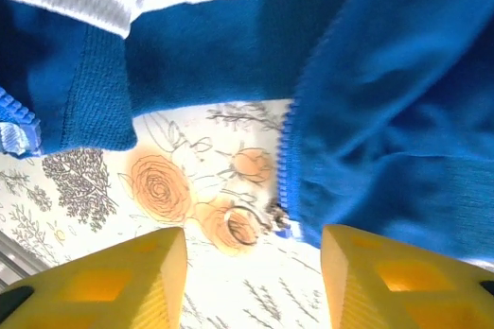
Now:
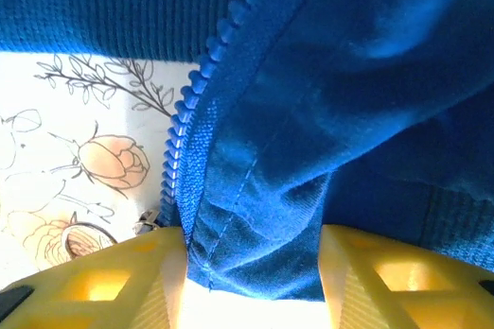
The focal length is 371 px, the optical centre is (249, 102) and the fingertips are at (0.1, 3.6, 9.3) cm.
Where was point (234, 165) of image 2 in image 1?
[313, 150]
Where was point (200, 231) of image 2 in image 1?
[302, 204]
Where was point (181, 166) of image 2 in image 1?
[287, 161]
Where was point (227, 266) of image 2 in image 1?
[322, 224]
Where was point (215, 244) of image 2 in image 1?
[312, 210]
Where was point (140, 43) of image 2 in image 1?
[262, 92]
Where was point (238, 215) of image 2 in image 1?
[322, 184]
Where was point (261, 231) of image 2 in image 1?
[337, 191]
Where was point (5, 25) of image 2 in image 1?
[194, 91]
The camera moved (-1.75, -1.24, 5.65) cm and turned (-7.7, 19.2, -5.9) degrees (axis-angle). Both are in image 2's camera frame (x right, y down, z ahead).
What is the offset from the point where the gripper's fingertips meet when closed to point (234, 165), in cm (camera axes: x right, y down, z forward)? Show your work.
Match in image 1: (313, 150)
Lens distortion: small
Corrected for the turn = (313, 150) rotated by (7.7, -19.2, 5.9) degrees = (185, 99)
Shift in y = 99 − 165 = -66 px
Pixels from centre = 99 − 102 = -3 px
Depth = (focal length × move down − pixels from centre × move ahead) ÷ shift = (371 × (-1.24) − (-3) × 5.65) ÷ (-66) = (-460.04 − (-16.95)) ÷ (-66) = -443.09 ÷ (-66) = 6.7 cm
Right of the camera = (x − centre x) × depth ÷ focal length = (234 − 249) × 6.7 ÷ 371 = -0.3 cm
Down from the camera = (y − centre y) × depth ÷ focal length = (165 − 102) × 6.7 ÷ 371 = 1.1 cm
Offset = (right, down, depth) − fingertips = (-0.3, 1.1, 6.7) − (0.1, 3.6, 9.3) = (-0.4, -2.5, -2.6) cm
Would the fingertips close on that exact spot? no
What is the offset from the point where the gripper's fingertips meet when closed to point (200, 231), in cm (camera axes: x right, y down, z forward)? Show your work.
Match in image 1: (302, 204)
Lens distortion: small
Corrected for the turn = (302, 204) rotated by (7.7, -19.2, 5.9) degrees = (169, 151)
Shift in y = 151 − 231 = -80 px
Pixels from centre = 151 − 102 = 49 px
Depth = (focal length × move down − pixels from centre × move ahead) ÷ shift = (371 × (-1.24) − 49 × 5.65) ÷ (-80) = (-460.04 − 276.85) ÷ (-80) = -736.89 ÷ (-80) = 9.2 cm
Right of the camera = (x − centre x) × depth ÷ focal length = (200 − 249) × 9.2 ÷ 371 = -1.2 cm
Down from the camera = (y − centre y) × depth ÷ focal length = (231 − 102) × 9.2 ÷ 371 = 3.2 cm
Offset = (right, down, depth) − fingertips = (-1.2, 3.2, 9.2) − (0.1, 3.6, 9.3) = (-1.3, -0.4, -0.1) cm
Would the fingertips close on that exact spot? yes
